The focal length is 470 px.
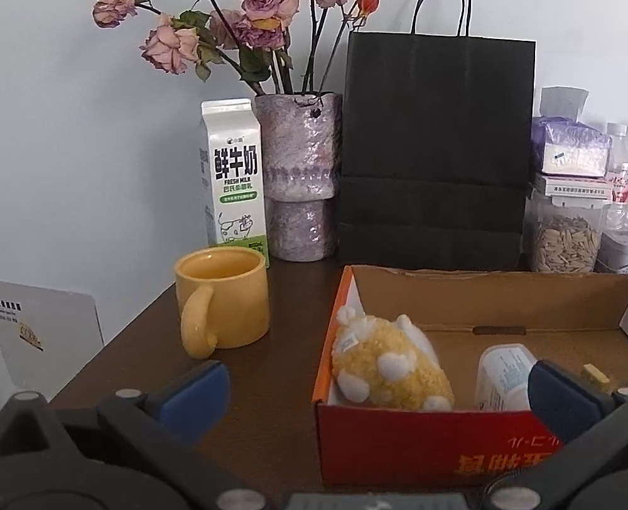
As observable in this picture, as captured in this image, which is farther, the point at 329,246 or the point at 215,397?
the point at 329,246

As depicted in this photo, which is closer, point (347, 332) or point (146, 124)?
point (347, 332)

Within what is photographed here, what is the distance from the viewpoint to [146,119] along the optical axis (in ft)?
2.587

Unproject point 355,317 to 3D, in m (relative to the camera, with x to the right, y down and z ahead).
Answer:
(0.028, 0.042, 0.316)

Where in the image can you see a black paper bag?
(436, 151)

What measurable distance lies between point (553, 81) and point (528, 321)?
40.4 cm

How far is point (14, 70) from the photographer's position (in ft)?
2.681

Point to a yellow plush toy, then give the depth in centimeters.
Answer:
[389, 374], 28.9 centimeters

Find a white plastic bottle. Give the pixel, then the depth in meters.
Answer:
[502, 377], 0.292 meters

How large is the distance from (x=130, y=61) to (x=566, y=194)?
74.9 centimetres

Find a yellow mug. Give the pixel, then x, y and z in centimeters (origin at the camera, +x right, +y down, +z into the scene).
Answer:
(223, 304), at (-8.8, 4.8, 44.5)

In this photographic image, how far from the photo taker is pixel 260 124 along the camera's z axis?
0.633m

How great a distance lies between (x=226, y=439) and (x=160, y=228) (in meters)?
0.591

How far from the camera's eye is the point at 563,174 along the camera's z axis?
0.542 m

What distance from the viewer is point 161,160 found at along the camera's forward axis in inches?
31.83

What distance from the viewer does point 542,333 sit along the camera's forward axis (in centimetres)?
46.0

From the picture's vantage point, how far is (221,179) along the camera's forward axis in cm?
60.3

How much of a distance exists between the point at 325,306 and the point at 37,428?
0.481 metres

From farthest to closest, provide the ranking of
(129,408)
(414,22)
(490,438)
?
(414,22) → (490,438) → (129,408)

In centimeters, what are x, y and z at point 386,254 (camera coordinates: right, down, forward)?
(10.2, -0.1, 65.9)

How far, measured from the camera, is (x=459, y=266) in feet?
2.086

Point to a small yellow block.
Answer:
(596, 375)

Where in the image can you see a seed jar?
(566, 232)
